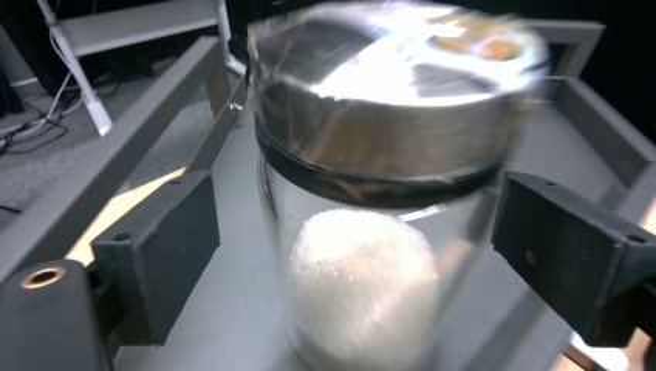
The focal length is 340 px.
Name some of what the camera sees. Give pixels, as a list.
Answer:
- white-filled jar (379, 192)

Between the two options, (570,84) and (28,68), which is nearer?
(570,84)

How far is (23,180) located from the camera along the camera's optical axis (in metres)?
1.257

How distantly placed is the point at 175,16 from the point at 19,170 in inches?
36.93

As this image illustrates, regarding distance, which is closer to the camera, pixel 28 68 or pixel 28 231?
pixel 28 231

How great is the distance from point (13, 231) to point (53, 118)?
1.873m

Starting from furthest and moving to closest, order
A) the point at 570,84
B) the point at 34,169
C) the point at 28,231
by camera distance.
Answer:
1. the point at 34,169
2. the point at 570,84
3. the point at 28,231

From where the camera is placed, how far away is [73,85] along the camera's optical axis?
1.711 meters

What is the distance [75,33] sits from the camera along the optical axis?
4.744 ft

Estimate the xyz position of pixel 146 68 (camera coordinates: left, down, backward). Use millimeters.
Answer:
(978, -630, -1792)

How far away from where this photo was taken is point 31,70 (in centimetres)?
158.5

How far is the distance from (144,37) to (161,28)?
0.088 meters

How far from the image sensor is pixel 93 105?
1495 millimetres

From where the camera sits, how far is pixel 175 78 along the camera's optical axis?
0.230 metres

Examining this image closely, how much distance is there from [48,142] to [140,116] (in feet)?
5.418

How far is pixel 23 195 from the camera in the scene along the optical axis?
119.7 cm

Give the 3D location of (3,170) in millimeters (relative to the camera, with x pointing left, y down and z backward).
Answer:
(1259, -58, -1296)

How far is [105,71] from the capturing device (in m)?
1.801
